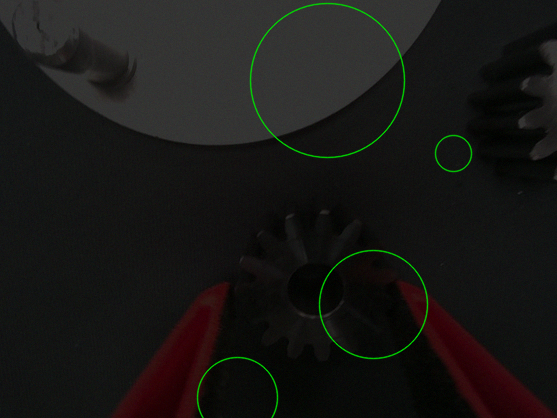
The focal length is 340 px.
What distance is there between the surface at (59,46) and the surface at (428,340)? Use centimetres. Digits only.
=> 10.3
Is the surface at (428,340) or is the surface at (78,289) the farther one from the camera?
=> surface at (78,289)
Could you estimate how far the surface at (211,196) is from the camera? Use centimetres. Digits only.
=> 11.5
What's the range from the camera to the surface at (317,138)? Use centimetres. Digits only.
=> 10.9
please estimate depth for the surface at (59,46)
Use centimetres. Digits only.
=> 7.4
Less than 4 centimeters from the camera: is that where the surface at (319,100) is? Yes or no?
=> no
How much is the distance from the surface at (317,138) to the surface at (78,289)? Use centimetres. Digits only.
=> 10.3
